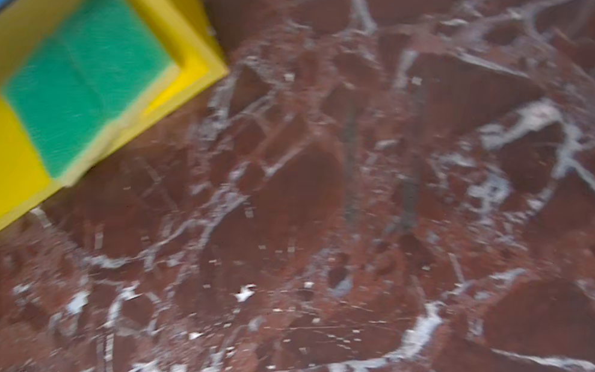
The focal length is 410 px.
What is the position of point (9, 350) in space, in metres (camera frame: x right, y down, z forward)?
(-0.252, 0.138, 0.372)

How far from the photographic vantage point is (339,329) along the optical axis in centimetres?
27.1

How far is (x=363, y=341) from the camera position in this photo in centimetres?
26.3

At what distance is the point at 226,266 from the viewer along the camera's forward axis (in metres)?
0.32

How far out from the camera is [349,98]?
32.2 cm

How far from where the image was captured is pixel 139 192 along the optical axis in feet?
1.21

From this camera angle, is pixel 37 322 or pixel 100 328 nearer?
pixel 100 328

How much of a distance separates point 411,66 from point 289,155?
4.34 inches

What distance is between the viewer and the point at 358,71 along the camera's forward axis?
0.33 meters

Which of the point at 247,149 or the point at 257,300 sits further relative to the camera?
the point at 247,149

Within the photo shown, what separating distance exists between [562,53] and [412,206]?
0.457 feet

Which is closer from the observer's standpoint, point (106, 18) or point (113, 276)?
point (113, 276)

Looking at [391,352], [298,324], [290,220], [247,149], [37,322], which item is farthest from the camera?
[37,322]

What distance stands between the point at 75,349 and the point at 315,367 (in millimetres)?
212

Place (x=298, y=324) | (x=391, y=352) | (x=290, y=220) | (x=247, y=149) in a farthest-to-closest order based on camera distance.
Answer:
(x=247, y=149)
(x=290, y=220)
(x=298, y=324)
(x=391, y=352)

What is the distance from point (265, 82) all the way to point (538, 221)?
0.759 ft

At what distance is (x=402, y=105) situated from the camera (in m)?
0.30

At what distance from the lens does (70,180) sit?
0.37m

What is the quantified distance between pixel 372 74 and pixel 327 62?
38 millimetres

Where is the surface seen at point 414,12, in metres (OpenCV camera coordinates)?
(0.091, -0.120, 0.324)

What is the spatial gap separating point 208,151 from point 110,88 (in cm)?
9.2

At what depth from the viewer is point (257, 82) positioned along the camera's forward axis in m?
0.36

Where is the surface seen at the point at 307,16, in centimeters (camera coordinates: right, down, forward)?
(1.1, -12.6, 35.9)
